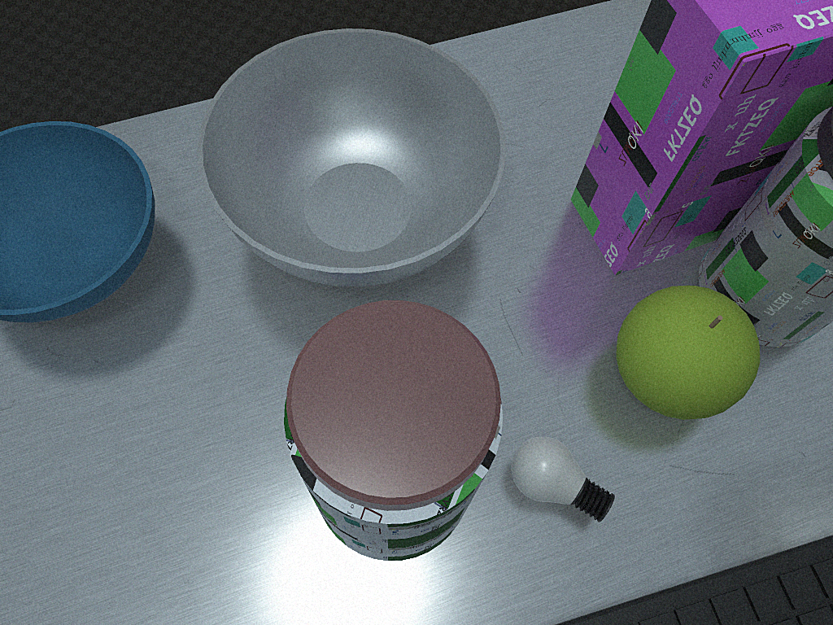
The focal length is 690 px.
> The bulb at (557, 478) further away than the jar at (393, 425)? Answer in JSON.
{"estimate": true}
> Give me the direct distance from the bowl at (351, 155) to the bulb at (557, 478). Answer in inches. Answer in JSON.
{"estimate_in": 9.7}
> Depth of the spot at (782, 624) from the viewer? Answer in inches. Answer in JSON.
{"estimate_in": 13.1}
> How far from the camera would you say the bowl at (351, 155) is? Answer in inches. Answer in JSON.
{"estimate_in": 18.1}
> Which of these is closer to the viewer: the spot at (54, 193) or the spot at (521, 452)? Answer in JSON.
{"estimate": "spot at (521, 452)"}
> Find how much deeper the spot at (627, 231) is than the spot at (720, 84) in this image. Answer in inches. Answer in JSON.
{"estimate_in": 4.3}
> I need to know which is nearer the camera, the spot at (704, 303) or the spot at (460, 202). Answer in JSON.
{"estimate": "spot at (704, 303)"}
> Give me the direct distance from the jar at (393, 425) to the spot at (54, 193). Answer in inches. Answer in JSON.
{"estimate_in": 12.4}
